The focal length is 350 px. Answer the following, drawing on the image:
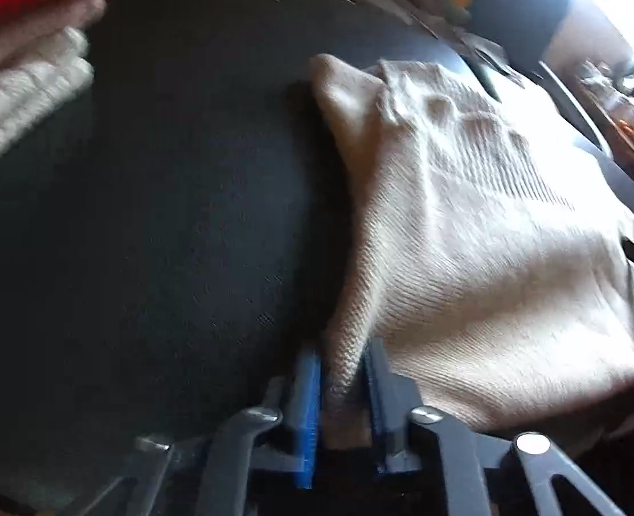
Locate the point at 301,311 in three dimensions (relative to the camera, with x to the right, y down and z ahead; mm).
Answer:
(-7, 23, 150)

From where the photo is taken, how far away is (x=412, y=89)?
217mm

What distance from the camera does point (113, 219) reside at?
0.14 m

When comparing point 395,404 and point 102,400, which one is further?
point 102,400

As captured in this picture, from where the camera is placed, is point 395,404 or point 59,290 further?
point 59,290

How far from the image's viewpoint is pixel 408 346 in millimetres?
132

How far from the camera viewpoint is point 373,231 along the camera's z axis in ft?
0.47

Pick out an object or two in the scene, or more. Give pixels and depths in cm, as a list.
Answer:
- black padded bench (130, 221): 14.1 cm

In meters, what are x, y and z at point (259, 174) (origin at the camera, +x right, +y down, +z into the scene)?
(-0.031, -0.044, 0.180)

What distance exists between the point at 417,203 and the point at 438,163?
0.130ft

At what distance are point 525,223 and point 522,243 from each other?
0.72 inches

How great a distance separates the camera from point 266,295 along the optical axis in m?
0.15

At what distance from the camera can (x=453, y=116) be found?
0.21m

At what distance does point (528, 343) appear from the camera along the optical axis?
0.487 feet

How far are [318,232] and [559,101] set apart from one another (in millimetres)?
1136

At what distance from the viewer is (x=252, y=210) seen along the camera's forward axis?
0.548 feet

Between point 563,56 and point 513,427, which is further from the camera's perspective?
point 563,56

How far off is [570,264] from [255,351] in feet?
0.65
